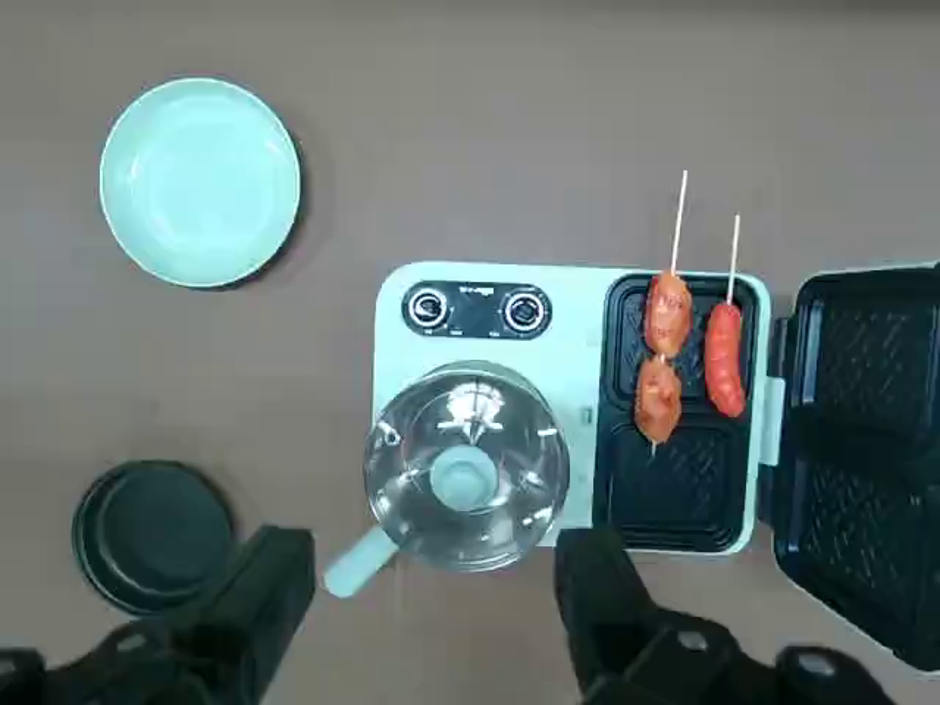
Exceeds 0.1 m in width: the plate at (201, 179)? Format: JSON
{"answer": true}
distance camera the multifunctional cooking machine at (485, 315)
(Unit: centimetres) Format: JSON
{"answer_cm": 50.9}
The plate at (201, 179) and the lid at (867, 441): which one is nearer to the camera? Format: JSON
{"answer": "lid"}
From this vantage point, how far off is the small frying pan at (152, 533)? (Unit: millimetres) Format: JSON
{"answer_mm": 587}
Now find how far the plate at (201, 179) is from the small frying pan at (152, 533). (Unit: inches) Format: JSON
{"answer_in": 14.4}
